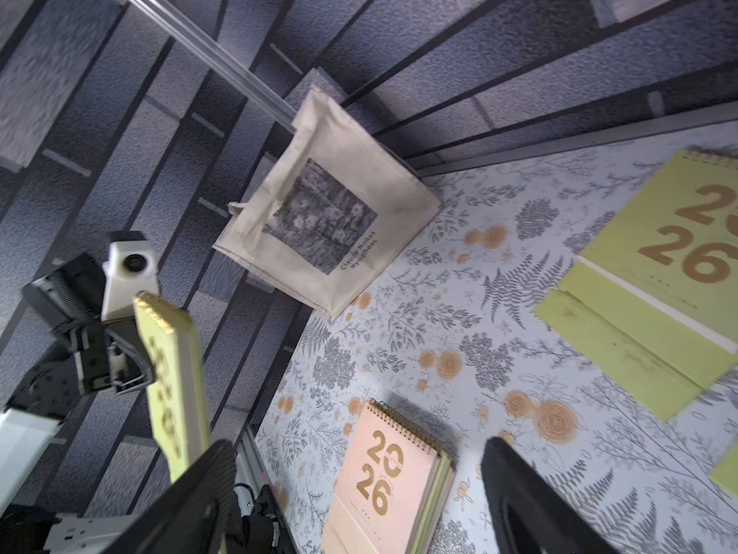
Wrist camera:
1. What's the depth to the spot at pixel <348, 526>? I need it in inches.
About 16.3 in from the camera.
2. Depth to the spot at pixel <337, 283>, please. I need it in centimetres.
Roughly 68.7 cm.
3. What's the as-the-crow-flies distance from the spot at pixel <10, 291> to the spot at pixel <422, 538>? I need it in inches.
Best guess: 31.3 in.
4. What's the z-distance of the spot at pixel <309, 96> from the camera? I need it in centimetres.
Roughly 50.6 cm from the viewpoint.
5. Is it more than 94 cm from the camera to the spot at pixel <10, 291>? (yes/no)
No.
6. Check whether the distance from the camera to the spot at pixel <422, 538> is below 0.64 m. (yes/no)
Yes.
